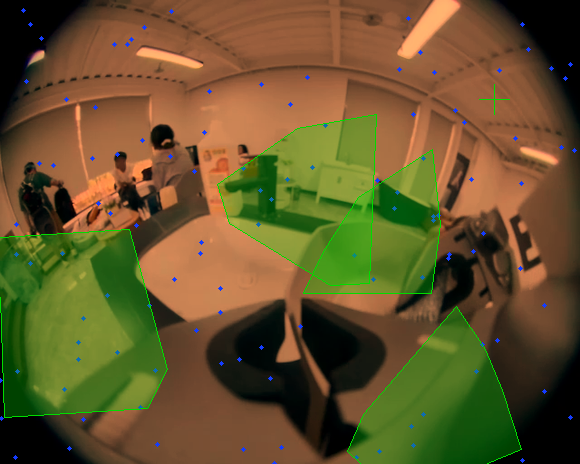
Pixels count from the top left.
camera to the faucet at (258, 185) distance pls Approximately 334 millimetres.
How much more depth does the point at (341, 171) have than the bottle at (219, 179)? 1851 millimetres.
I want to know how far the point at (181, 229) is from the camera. 345 millimetres, roughly.
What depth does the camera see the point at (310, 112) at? Looks like 2099 millimetres.
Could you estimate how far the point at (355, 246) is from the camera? It's roughly 234 millimetres from the lens.
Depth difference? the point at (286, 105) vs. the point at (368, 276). 1854 millimetres, approximately.
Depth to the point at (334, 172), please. Approximately 2210 millimetres.
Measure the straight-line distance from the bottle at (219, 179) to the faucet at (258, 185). Around 109 millimetres, point to point.
